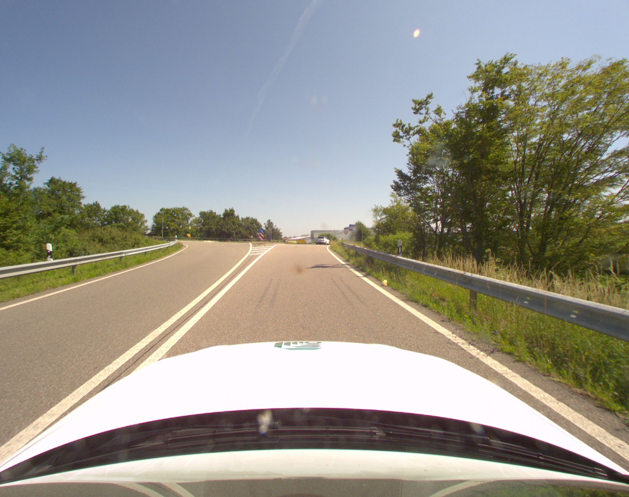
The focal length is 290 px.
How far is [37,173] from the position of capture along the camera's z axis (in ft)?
40.0

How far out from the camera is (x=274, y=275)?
10322 mm

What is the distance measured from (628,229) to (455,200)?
209 inches

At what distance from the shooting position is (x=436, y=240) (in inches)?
685

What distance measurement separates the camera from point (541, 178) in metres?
11.0

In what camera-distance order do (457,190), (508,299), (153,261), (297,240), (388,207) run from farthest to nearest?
(297,240) → (388,207) → (153,261) → (457,190) → (508,299)

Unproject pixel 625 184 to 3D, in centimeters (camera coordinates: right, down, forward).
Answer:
(1006, -209, 1011)

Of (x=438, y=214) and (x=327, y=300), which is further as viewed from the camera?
(x=438, y=214)

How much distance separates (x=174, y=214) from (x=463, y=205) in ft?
244

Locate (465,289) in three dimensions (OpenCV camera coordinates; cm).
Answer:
(296, 78, 604)

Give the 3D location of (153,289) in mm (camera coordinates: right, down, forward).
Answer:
(-4509, 1121, 7883)

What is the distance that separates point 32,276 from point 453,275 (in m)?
12.2

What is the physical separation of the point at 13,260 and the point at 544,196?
19818 millimetres

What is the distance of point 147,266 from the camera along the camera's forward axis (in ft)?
44.4

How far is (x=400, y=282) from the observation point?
8185 mm

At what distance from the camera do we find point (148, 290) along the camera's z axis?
7.78 metres

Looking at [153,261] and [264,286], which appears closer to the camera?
[264,286]

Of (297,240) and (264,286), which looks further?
(297,240)

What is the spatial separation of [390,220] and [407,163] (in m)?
15.2

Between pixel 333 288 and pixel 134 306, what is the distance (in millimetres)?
4760

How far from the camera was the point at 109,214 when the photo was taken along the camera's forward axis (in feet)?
220

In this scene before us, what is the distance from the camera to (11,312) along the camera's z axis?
5619 mm

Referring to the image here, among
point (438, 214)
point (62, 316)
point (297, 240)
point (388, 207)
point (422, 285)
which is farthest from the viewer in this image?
point (297, 240)
